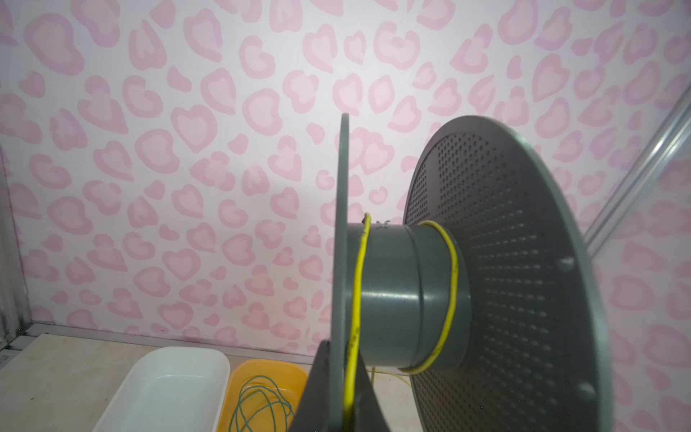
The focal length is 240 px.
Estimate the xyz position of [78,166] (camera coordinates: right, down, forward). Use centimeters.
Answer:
(-44.6, -8.1, 41.9)

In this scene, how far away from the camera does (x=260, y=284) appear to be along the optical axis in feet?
1.80

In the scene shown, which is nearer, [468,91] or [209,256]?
[468,91]

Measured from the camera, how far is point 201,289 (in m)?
0.54

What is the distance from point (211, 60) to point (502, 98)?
0.53 m

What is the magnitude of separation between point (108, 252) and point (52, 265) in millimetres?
110

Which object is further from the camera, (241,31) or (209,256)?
(209,256)

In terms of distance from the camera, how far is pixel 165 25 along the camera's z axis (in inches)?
14.48

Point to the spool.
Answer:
(389, 292)

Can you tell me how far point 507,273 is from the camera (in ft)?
0.30

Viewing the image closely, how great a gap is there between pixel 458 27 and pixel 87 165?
0.68 meters

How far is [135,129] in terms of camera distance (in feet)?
1.35

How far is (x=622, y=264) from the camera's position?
54.4 centimetres

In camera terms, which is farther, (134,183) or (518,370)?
(134,183)

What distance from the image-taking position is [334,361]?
0.215 ft

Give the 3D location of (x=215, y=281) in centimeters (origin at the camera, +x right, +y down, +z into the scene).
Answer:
(-26.7, 13.5, 53.3)

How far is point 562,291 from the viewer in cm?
7.1

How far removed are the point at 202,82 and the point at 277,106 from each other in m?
0.12
